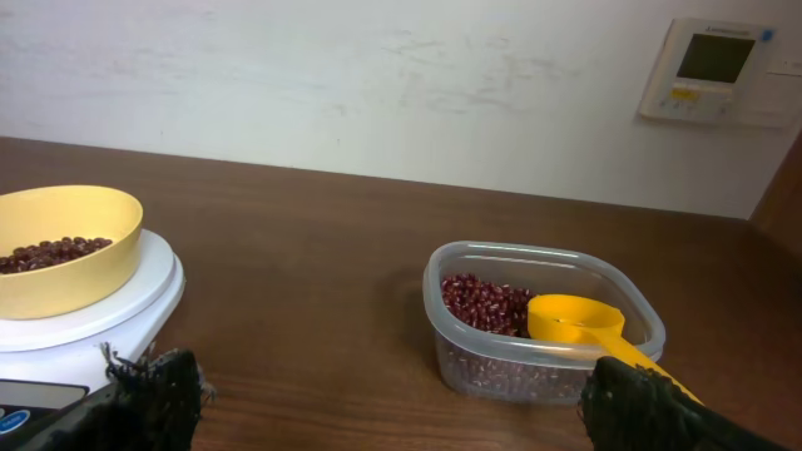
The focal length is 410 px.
Q1. what sideways move puts the gripper in line with the pale-yellow bowl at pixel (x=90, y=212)? [millimetres]
A1. Left 253 millimeters.

Q2. The white scale at pixel (x=52, y=355): left or right of the hand?
A2. Left.

Q3. In the direction the gripper is pointing, how far off is the pale-yellow bowl? [millimetres]
A3. 231 millimeters.

Q4. After going 280 millimeters forward, am I still short of the white scale at pixel (x=52, y=355)? (yes/no)
A4. No.

